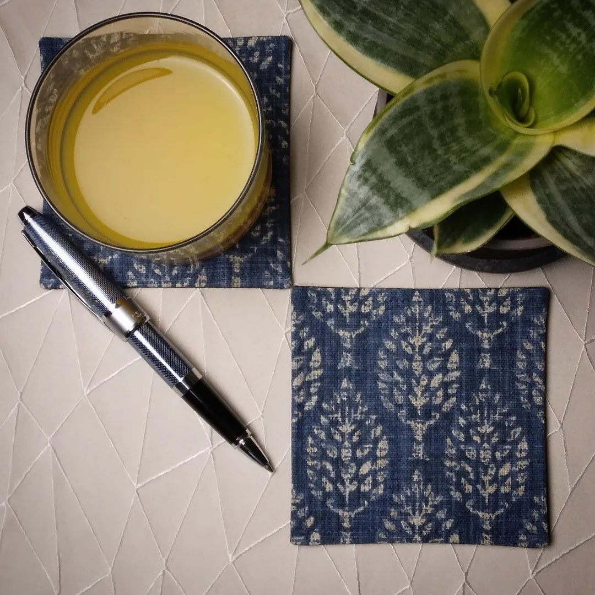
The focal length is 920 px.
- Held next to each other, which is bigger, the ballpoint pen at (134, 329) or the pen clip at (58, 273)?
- the ballpoint pen
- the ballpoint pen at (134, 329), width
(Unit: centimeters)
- 1.3 cm
